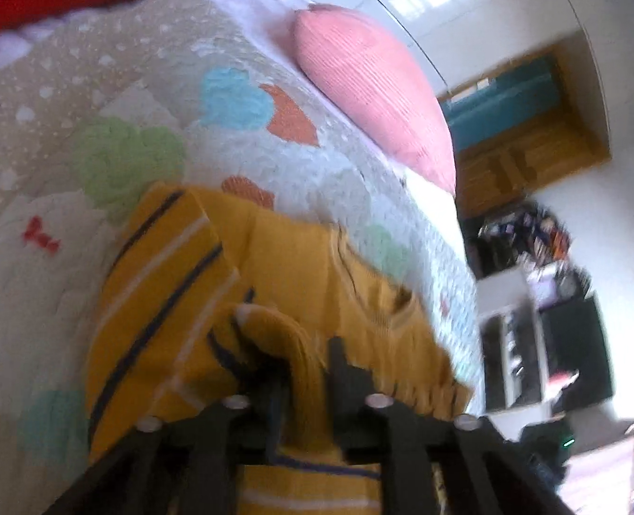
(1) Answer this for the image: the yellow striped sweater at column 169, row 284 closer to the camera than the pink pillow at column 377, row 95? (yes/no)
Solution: yes
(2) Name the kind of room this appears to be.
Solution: A bedroom
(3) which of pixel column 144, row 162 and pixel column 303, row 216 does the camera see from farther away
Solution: pixel column 303, row 216
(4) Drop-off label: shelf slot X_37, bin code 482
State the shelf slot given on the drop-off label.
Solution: The shelf slot is X_37.
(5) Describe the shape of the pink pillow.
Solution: The pink pillow is rounded and plump.
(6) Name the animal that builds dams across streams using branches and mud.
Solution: The beaver
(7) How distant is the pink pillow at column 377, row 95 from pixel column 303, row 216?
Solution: 10 inches
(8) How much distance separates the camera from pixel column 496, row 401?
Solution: 52 inches
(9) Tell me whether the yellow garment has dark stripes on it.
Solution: Yes, it does.
